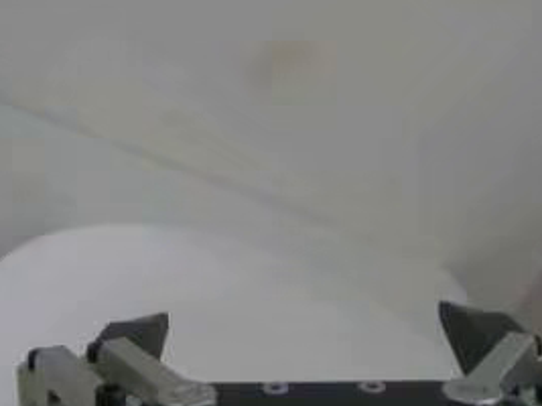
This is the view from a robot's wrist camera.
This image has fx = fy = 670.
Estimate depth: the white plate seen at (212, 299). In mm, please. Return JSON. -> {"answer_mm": 446}
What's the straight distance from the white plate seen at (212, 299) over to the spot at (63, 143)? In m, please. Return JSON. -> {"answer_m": 0.268}
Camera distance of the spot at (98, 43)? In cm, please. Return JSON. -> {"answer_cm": 66.0}
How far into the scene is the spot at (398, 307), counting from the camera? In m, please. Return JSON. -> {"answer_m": 0.592}
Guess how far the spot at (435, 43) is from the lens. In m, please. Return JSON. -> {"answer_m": 0.684}
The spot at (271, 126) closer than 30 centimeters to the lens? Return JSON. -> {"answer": false}
